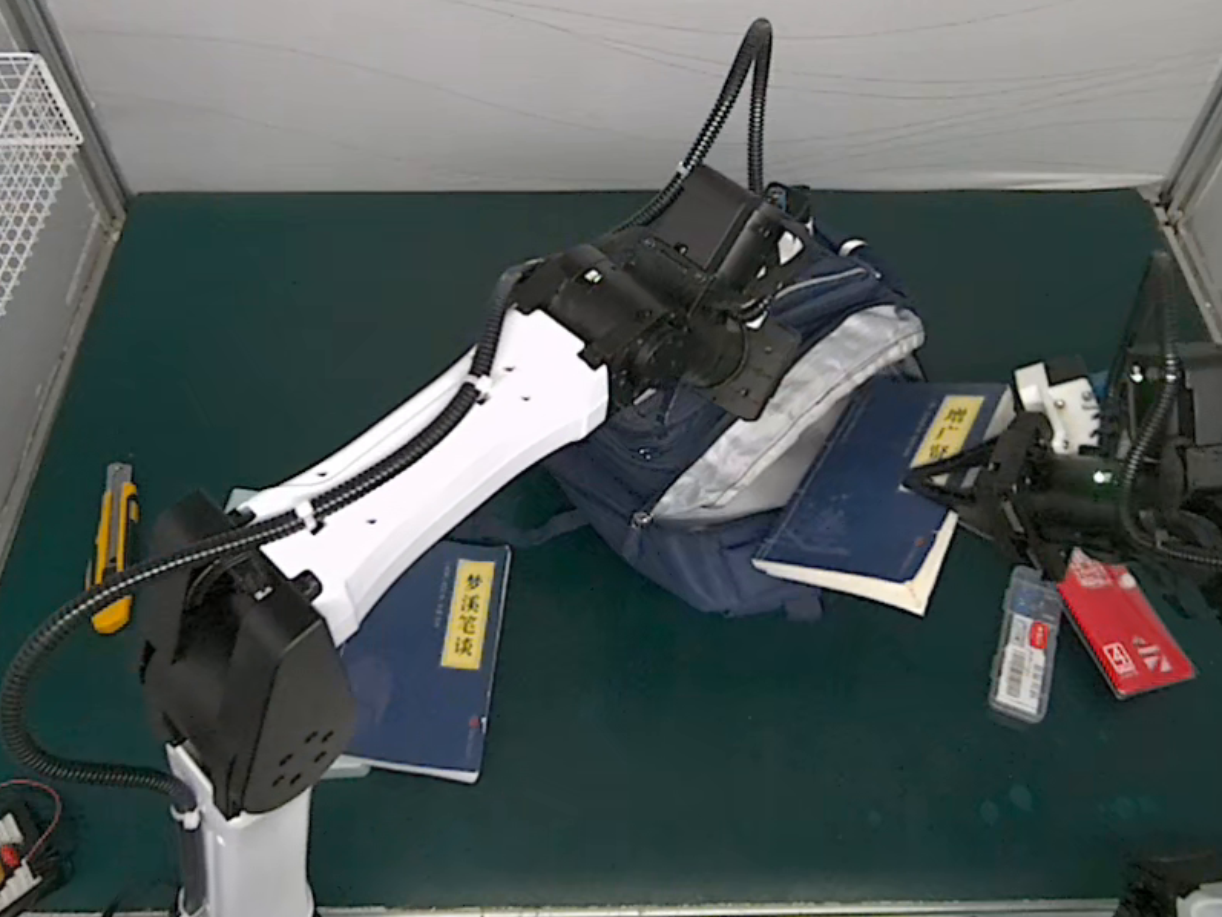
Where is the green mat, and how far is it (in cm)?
(195, 298), 115.9 cm
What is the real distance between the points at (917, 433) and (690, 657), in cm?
26.9
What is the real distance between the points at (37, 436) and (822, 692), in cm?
77.8
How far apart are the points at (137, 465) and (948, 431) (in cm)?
70.5
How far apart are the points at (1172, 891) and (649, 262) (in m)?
0.482
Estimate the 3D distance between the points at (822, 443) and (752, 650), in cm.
18.7
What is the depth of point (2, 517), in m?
1.044
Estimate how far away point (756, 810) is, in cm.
83.7
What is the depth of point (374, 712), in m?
0.843
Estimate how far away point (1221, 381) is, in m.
0.617
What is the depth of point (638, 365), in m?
0.573
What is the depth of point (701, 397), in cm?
73.6
